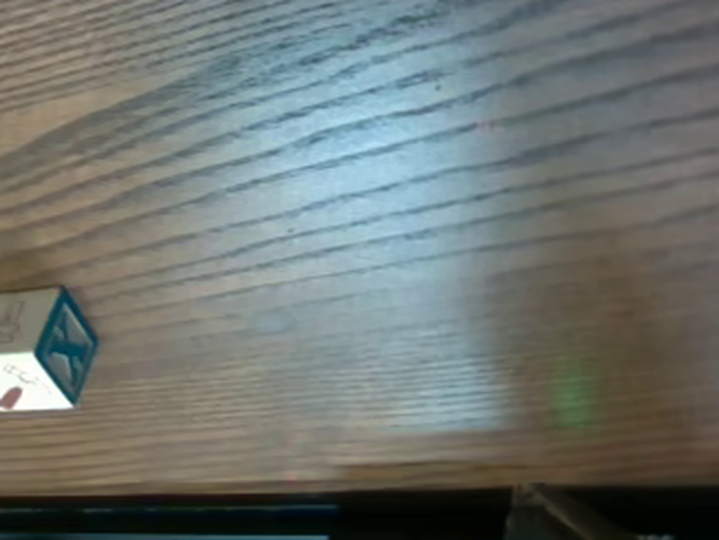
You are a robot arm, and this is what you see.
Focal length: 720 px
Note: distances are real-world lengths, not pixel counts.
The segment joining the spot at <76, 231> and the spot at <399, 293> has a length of 10.0 cm.
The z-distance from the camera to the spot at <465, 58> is 16.7 cm.
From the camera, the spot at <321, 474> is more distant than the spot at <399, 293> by 8.2 cm.
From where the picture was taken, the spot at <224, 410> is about 27.5 cm away.
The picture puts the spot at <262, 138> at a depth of 18.3 cm.
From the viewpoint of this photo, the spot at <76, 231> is 20.9 cm away.
